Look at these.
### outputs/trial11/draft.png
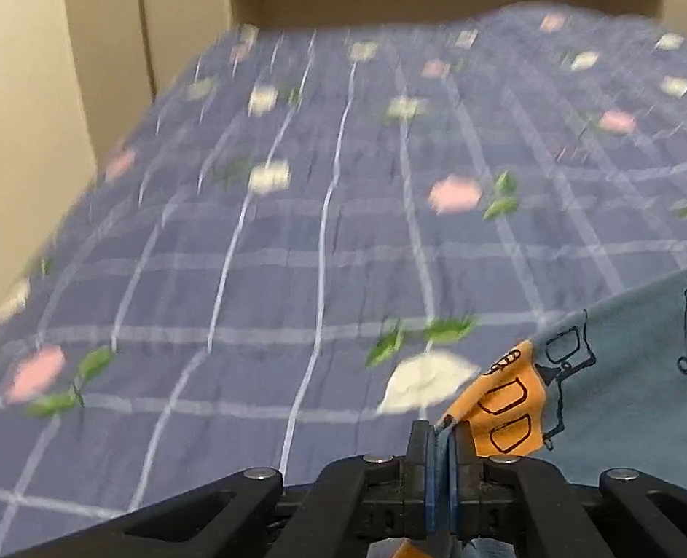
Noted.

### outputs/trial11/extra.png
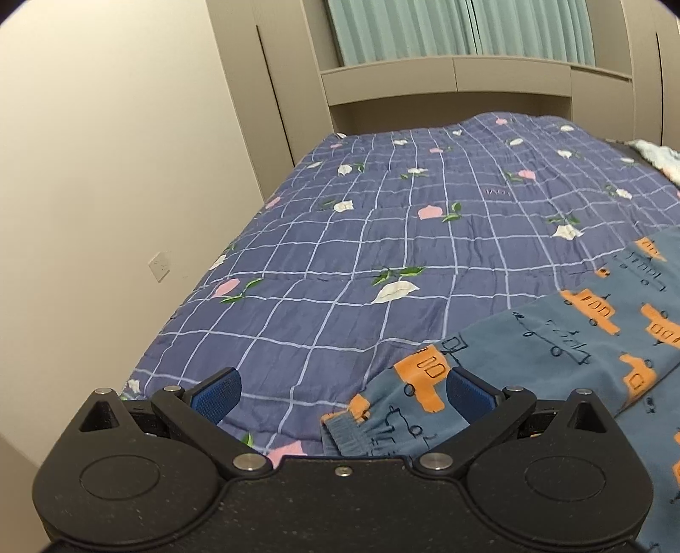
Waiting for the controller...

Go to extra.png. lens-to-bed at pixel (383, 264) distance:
16.6 inches.
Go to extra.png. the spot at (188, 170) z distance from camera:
51.9 inches.
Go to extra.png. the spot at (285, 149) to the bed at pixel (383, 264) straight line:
62.8 inches.
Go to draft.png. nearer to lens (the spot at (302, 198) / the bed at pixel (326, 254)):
The bed at pixel (326, 254).
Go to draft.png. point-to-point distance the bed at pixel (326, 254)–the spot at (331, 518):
12.6 inches.
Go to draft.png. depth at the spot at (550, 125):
23.1 inches.
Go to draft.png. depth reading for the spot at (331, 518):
3.2 inches.
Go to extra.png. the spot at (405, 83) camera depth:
54.4 inches.
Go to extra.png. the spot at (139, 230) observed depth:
42.3 inches.
